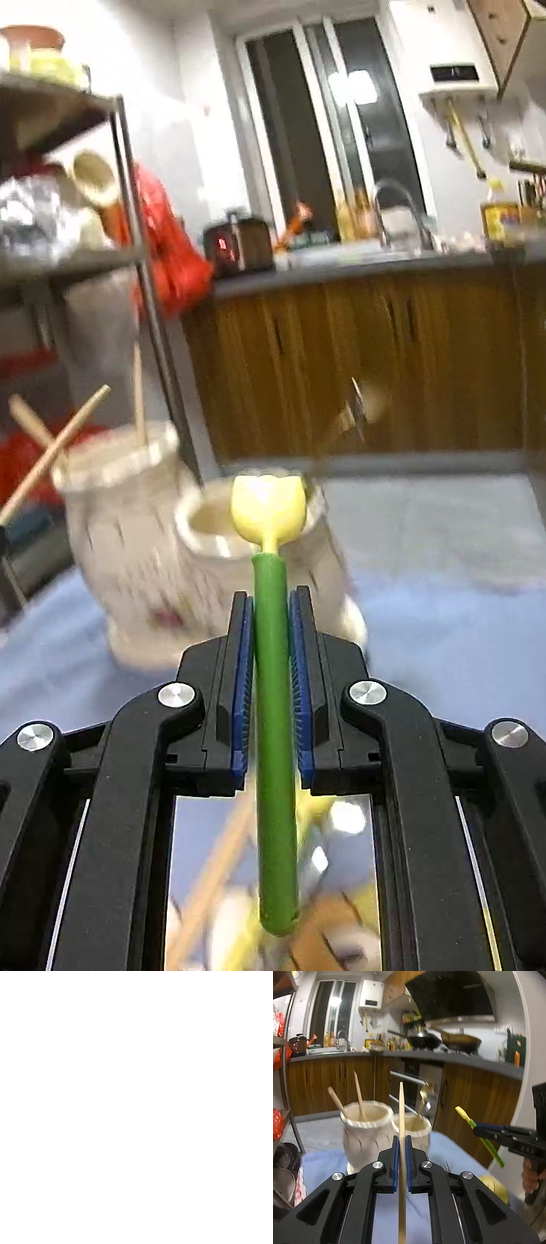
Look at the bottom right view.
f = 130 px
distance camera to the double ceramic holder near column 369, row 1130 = 16.3 cm
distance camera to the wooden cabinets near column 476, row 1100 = 51.6 cm
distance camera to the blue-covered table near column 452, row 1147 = 36.6 cm
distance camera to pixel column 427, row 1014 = 117.8 cm
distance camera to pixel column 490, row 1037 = 81.6 cm
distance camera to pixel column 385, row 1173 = 7.4 cm
